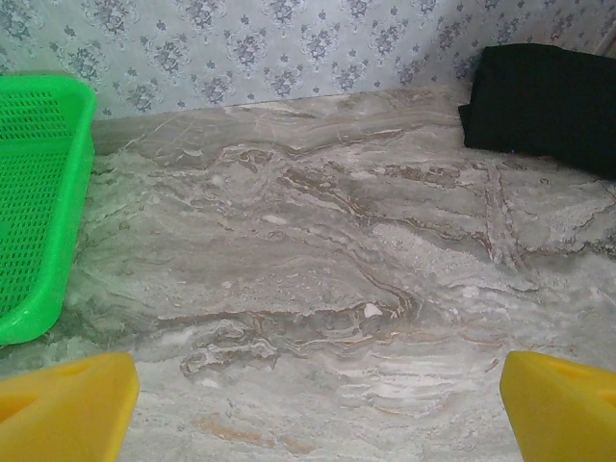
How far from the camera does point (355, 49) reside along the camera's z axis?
2.041ft

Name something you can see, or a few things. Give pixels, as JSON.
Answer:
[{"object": "green mesh basket", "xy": [58, 192]}]

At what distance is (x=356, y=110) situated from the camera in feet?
2.184

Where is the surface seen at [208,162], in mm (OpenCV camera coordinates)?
(-159, -105, 574)

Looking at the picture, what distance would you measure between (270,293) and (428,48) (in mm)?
508

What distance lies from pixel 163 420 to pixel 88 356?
111 mm

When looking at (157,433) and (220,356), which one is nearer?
(157,433)

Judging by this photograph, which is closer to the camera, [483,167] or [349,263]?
[349,263]

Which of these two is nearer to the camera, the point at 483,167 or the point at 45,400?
the point at 45,400

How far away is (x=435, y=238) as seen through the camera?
523mm

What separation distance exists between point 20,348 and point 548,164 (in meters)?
0.779

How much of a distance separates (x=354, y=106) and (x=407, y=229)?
0.270m

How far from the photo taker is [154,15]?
1.656 feet

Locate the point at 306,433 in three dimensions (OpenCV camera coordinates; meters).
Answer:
(-0.006, 0.203, 0.377)

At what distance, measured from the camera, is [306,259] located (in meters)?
0.491

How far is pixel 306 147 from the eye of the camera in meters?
0.606

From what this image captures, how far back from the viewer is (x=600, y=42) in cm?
74.4

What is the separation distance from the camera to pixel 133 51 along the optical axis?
53.5cm
